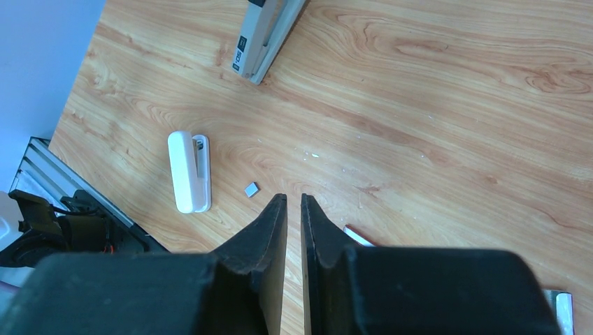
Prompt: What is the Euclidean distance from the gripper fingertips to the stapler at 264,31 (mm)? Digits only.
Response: 269

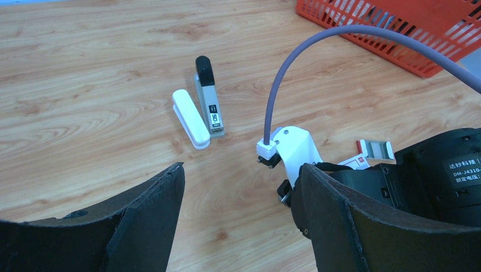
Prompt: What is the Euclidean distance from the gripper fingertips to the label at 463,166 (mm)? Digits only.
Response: 149

